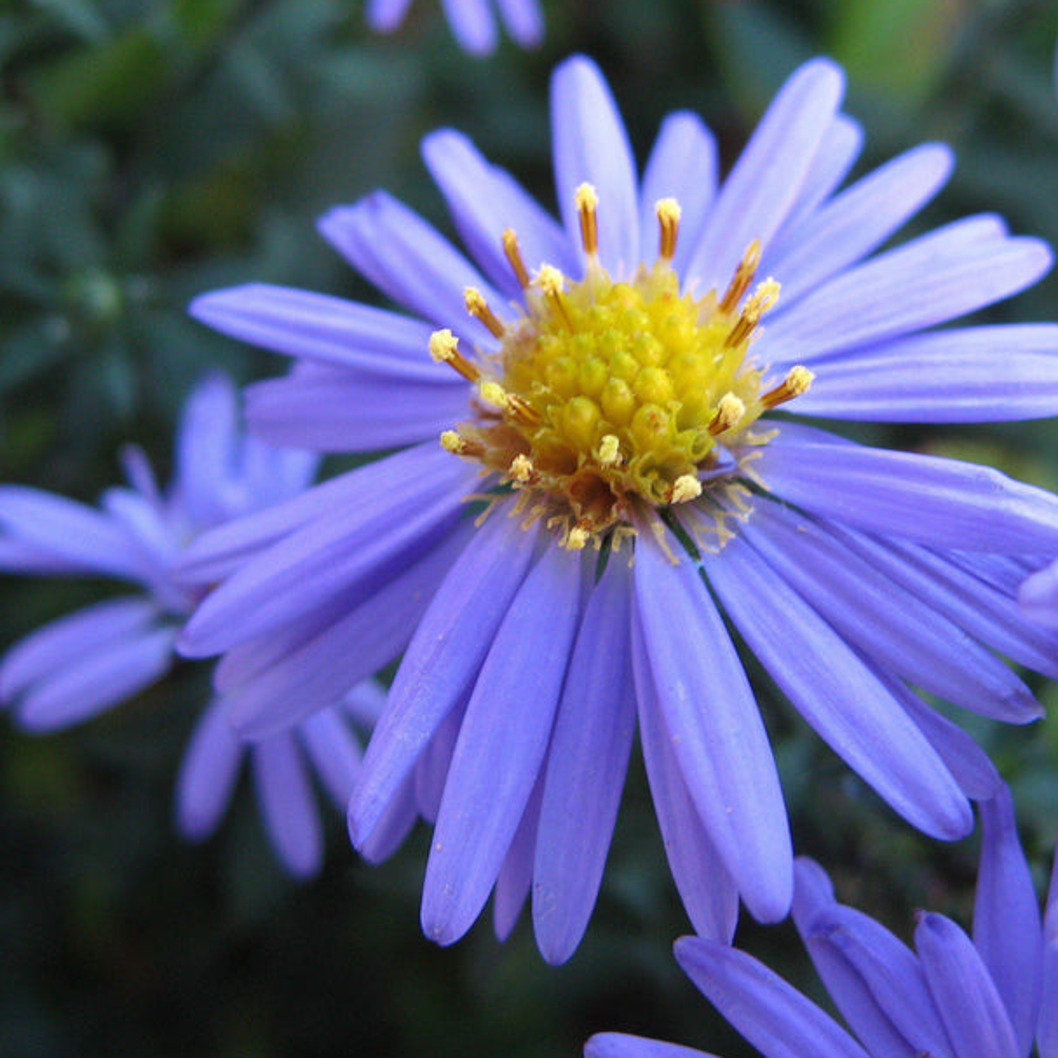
<question>distance camera the anther at (586, 217)
A) 10.7 centimeters B) 6.3 centimeters C) 3.7 centimeters</question>
<answer>B)</answer>
<question>Before I do anything, I need to know how wide the daisy-like flower at (649, 504) is.
A) 4.4 centimeters B) 1.3 centimeters C) 2.4 centimeters D) 7.9 centimeters</question>
<answer>C)</answer>
<question>Please compute the straight-line distance between the daisy-like flower at (649, 504) and the purple petal at (584, 767).</question>
<answer>0.8 centimeters</answer>
<question>Depth reading at the purple petal at (584, 767)?
A) 5.5 centimeters B) 10.4 centimeters</question>
<answer>A)</answer>
